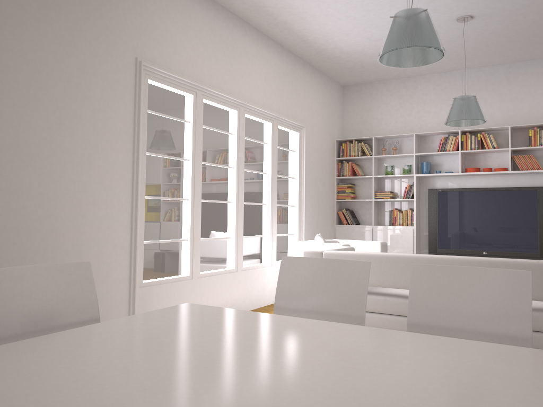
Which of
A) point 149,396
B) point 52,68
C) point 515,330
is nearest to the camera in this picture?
point 149,396

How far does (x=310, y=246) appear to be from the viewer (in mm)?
5520

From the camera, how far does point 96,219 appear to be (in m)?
3.76

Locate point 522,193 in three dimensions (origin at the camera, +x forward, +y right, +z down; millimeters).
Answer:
(6778, 3620, -7)

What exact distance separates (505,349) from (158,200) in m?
3.49

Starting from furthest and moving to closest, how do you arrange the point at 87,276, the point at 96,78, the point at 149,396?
1. the point at 96,78
2. the point at 87,276
3. the point at 149,396

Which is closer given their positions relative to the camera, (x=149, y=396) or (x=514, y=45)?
(x=149, y=396)

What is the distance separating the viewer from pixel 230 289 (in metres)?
5.34

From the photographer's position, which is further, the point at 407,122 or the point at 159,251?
the point at 407,122

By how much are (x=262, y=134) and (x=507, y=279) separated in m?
4.45

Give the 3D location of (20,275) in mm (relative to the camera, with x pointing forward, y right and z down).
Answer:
(1797, -960, 312)

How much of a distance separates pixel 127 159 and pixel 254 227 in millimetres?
2219

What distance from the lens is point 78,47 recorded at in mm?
3636

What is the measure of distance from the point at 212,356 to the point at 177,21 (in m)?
4.00

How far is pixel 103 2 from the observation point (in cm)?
386

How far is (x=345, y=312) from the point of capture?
2184 mm

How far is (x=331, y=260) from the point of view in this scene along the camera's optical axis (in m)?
2.33

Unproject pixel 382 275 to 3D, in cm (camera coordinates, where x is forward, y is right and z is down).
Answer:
(367, 87, 64)

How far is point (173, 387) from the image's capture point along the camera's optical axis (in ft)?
3.64

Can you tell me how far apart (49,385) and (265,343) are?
0.64 m

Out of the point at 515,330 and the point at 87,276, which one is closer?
the point at 515,330

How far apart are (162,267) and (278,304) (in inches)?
93.6

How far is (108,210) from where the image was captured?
387cm
